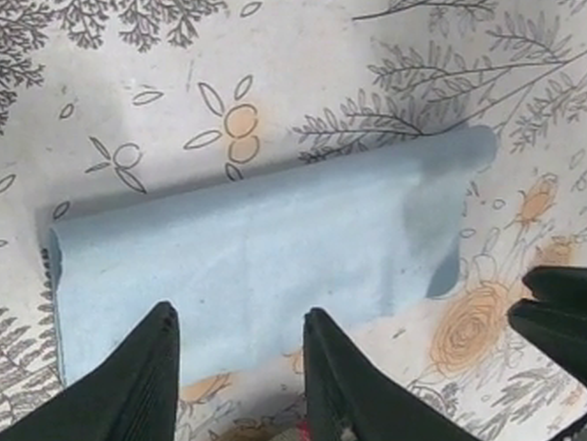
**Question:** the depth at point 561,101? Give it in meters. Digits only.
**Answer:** 0.266

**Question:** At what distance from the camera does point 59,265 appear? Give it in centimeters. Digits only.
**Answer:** 18.1

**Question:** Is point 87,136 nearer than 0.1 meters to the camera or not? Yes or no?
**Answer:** no

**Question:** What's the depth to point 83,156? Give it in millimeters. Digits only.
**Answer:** 175

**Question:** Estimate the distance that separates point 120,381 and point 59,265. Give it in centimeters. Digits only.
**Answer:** 8.8

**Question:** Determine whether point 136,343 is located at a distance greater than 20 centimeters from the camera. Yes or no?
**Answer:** no

